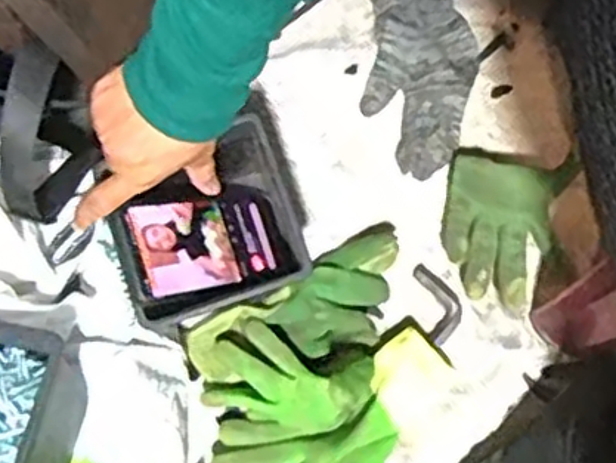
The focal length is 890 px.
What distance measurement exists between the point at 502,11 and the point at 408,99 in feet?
0.456

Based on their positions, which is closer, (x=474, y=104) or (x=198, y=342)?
(x=198, y=342)

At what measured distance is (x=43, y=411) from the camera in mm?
562

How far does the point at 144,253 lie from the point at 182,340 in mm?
103

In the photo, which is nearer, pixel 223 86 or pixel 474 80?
pixel 223 86

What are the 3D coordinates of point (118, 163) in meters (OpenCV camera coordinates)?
(-0.124, -0.045, 0.588)

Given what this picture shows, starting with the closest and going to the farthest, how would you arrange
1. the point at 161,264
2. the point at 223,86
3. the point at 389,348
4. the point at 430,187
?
the point at 223,86 → the point at 161,264 → the point at 389,348 → the point at 430,187

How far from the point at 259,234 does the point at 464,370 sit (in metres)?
0.201

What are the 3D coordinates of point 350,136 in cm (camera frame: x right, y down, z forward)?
(3.8, -8.4, 78.9)

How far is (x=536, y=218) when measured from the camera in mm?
729

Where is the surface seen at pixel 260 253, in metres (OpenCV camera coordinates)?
(-0.037, 0.018, 0.709)

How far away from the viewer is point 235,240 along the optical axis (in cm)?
69.9

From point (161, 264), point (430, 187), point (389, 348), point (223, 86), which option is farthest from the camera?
point (430, 187)

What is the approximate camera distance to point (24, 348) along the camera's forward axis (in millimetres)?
591

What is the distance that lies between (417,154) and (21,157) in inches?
12.48

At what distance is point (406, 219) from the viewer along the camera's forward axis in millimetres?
767

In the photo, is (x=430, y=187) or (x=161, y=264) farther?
(x=430, y=187)

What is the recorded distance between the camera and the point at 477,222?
73.3 cm

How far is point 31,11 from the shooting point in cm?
52.5

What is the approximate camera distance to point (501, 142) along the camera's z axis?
0.783 m

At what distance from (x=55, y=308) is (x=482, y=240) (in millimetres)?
341

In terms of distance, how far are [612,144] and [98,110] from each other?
1.129 ft

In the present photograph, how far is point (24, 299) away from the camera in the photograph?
0.625m
